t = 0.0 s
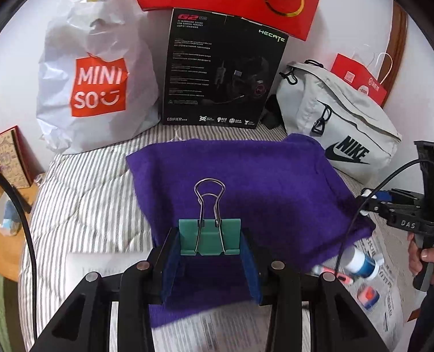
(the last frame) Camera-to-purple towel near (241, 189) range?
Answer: 253 mm.
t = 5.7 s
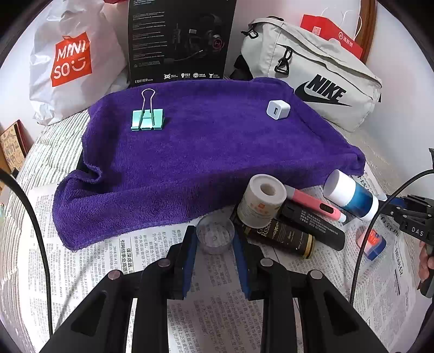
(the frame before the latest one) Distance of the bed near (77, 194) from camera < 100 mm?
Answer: No.
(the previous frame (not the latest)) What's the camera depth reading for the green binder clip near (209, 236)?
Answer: 109 mm.
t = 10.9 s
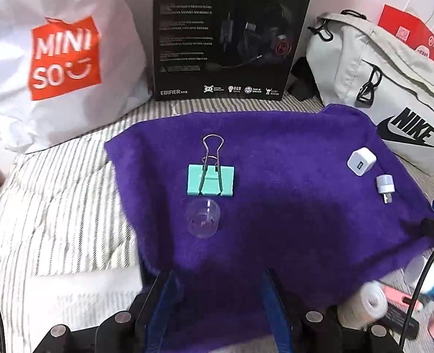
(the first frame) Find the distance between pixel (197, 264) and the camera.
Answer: 168 mm.
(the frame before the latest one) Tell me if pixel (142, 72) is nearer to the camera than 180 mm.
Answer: No.
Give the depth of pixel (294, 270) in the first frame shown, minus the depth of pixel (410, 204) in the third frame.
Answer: -150 mm.
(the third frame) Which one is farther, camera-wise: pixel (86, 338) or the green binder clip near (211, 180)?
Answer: The green binder clip near (211, 180).
